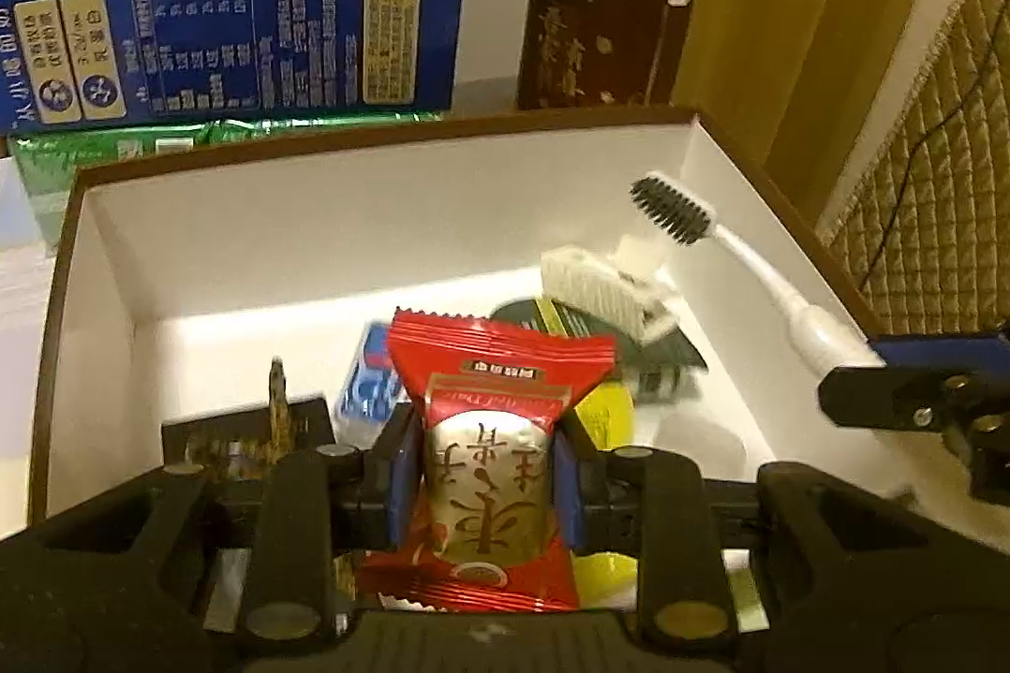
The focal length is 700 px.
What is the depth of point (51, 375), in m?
0.23
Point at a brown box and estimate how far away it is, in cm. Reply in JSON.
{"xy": [62, 312], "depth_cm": 24.9}
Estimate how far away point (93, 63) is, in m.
0.33
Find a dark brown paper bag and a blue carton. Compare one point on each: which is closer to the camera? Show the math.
Dark brown paper bag: at (601, 31), depth ≈ 45.3 cm
Blue carton: at (212, 50), depth ≈ 33.7 cm
Compare the depths: 33.7 < 45.3
Closer: blue carton
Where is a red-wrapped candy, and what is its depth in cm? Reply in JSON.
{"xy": [493, 471], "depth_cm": 12.6}
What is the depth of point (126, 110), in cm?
35.1
